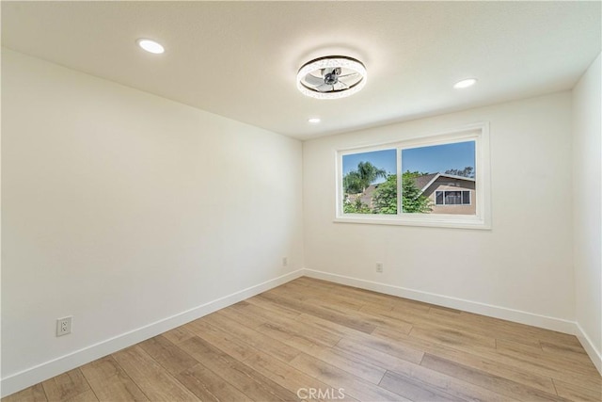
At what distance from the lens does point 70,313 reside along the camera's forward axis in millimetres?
1877

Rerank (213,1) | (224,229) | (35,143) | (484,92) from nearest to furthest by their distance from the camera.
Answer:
(213,1), (35,143), (484,92), (224,229)

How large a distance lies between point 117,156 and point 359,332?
2704mm

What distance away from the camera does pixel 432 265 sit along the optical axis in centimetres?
299

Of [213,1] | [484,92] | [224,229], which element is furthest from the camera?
[224,229]

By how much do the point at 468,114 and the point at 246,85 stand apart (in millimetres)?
2420

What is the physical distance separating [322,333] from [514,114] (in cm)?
291

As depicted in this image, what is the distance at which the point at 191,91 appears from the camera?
2.28 metres

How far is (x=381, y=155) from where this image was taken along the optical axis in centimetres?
355

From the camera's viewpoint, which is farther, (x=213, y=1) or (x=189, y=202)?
(x=189, y=202)

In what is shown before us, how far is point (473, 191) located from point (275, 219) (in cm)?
254

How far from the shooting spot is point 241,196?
3.18m

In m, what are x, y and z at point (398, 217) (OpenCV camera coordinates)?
(1.32, 0.22, 3.36)

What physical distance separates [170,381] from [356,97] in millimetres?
2799

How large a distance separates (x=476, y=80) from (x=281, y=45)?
1.67m

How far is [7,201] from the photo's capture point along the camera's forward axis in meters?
1.63

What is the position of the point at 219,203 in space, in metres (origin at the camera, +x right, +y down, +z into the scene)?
(-0.96, 0.03, 2.92)

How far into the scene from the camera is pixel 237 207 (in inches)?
123

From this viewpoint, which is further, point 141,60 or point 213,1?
point 141,60

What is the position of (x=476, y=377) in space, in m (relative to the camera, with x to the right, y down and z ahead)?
(1.24, 1.25, 1.75)

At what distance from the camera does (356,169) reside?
3801 millimetres

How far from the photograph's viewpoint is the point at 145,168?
2.29m

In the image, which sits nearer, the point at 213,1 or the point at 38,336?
the point at 213,1
